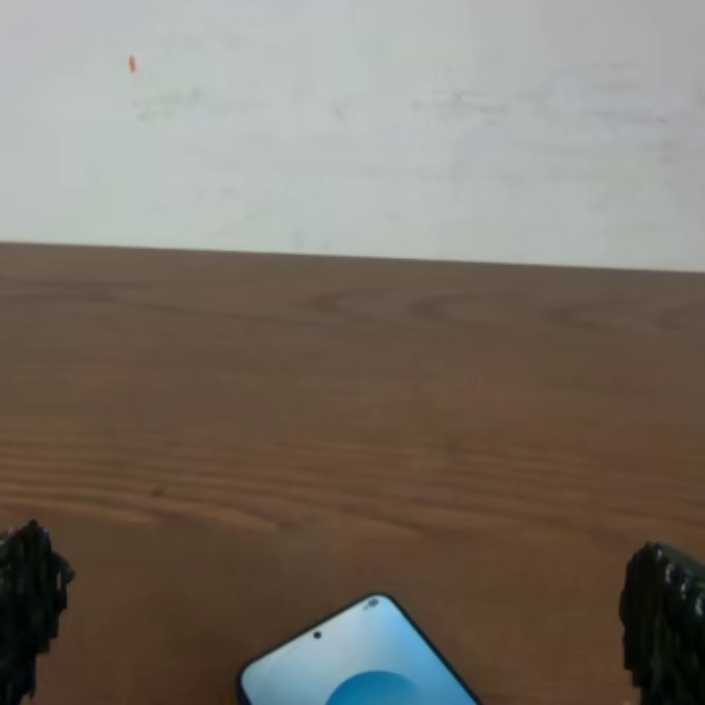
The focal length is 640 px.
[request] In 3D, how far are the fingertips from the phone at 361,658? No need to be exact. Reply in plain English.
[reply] Distance from the claw tips to the phone at 361,658 is estimated at 18cm.
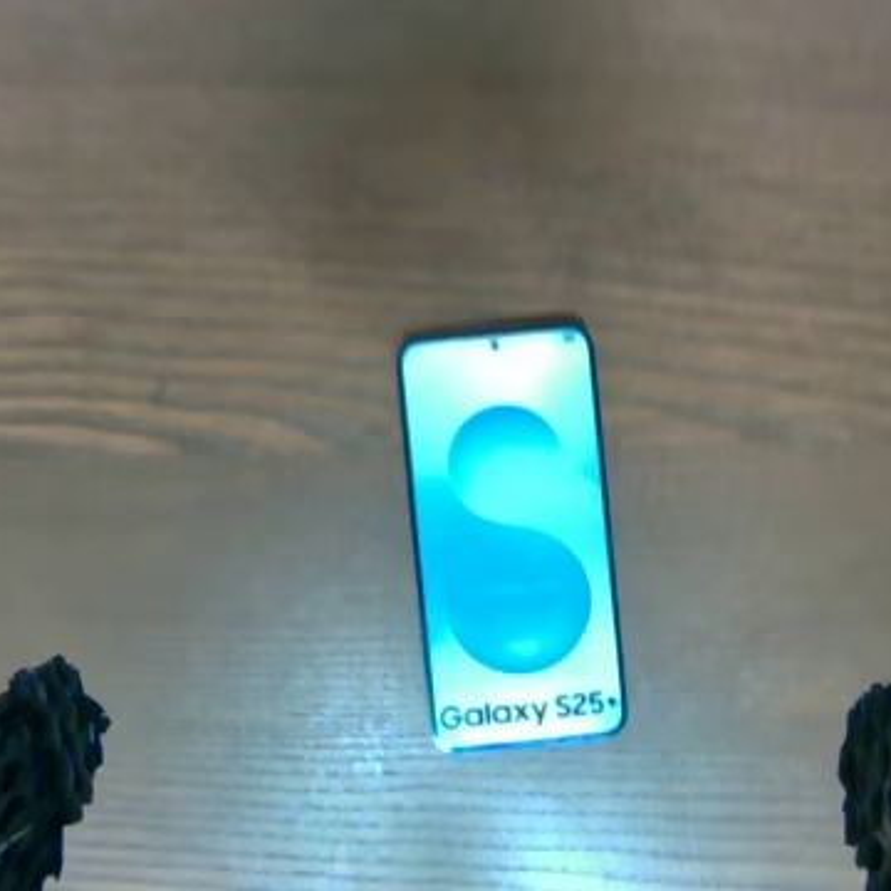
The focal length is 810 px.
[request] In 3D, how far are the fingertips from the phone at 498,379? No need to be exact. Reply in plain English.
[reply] Distance from the claw tips to the phone at 498,379 is estimated at 22cm.
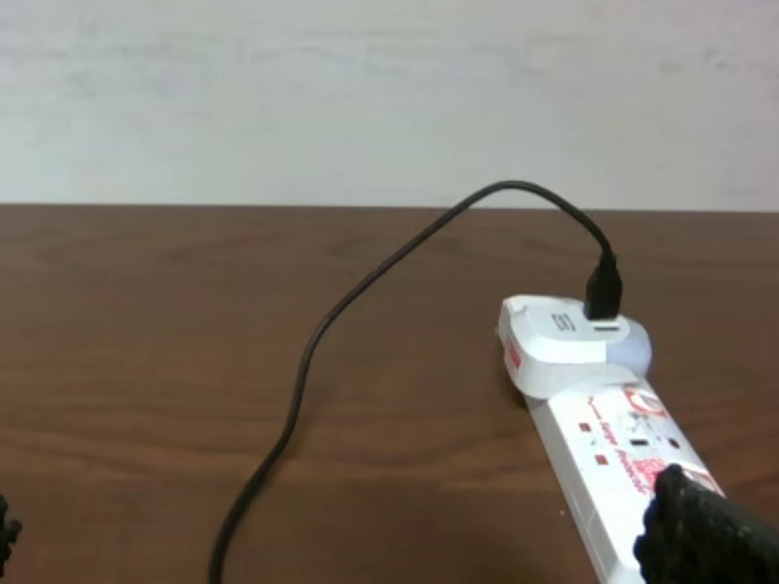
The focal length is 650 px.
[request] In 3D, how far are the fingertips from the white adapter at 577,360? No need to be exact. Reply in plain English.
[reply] Distance from the claw tips to the white adapter at 577,360 is estimated at 25cm.
